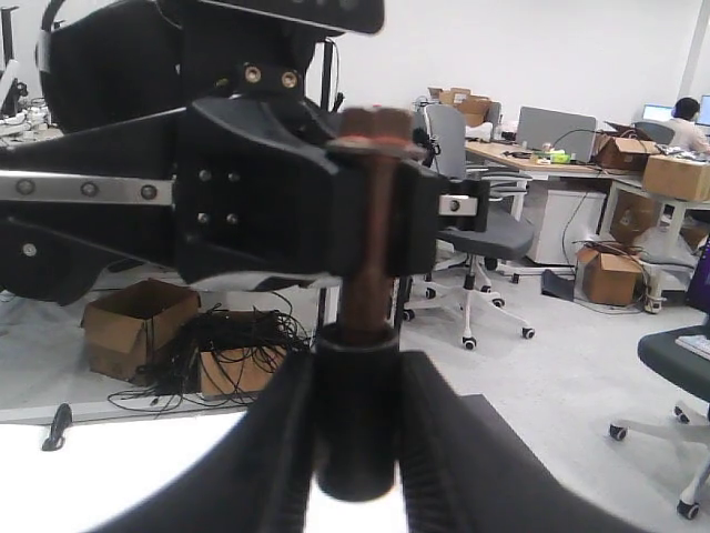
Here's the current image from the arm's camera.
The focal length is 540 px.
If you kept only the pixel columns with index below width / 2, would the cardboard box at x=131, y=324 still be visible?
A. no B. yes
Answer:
B. yes
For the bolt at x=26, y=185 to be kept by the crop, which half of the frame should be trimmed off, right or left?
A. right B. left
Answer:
A. right
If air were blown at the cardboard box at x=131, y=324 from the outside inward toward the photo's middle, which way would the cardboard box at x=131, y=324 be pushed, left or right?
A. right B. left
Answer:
A. right
